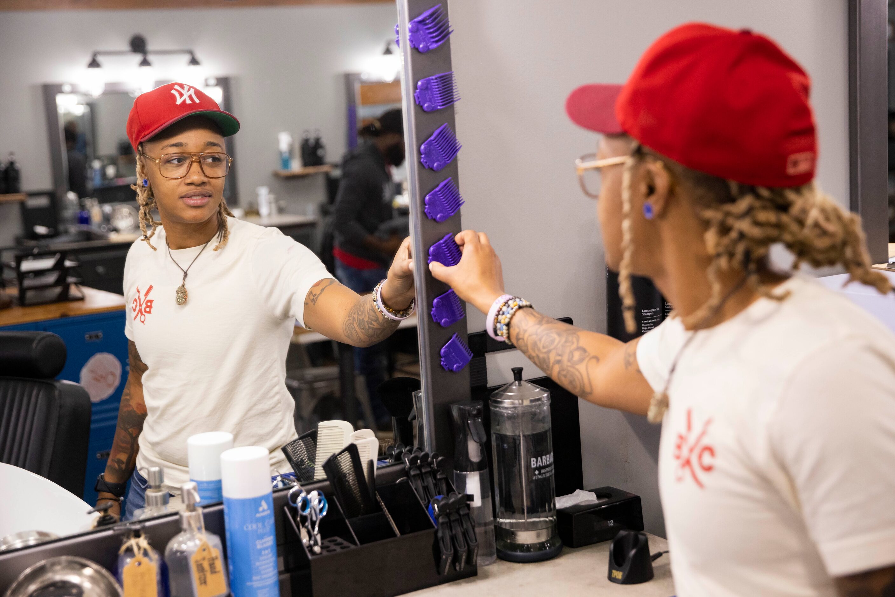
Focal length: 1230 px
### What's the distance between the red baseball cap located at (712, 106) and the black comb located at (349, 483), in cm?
82.9 centimetres

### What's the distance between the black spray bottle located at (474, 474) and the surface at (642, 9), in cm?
83.3 centimetres

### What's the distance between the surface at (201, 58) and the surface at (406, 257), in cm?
43.5 centimetres

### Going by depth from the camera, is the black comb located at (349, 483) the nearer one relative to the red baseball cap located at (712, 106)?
no

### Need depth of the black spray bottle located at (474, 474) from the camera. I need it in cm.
192.1 centimetres

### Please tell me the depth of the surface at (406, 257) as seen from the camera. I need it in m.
1.942 metres

